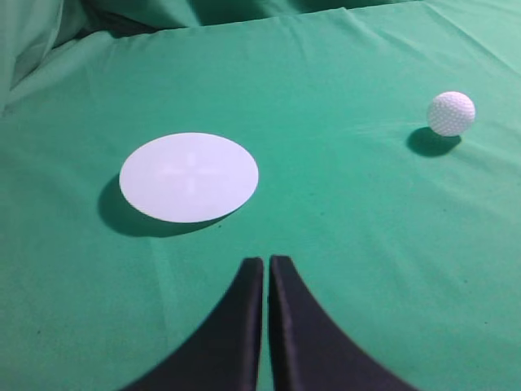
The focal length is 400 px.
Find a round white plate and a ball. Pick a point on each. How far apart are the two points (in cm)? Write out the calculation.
Round white plate: pixel (189, 176), depth ≈ 35.0 cm
Ball: pixel (452, 112), depth ≈ 35.2 cm
Difference in the image plane ≈ 23.6 cm
Depth difference = 35.2 - 35.0 = 0.2 cm
Distance = sqrt(difference in the image plane^2 + depth difference^2) = sqrt(23.6^2 + 0.2^2) = 23.6 cm
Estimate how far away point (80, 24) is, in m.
0.666
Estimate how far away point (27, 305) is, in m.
0.269
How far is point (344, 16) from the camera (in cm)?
65.2
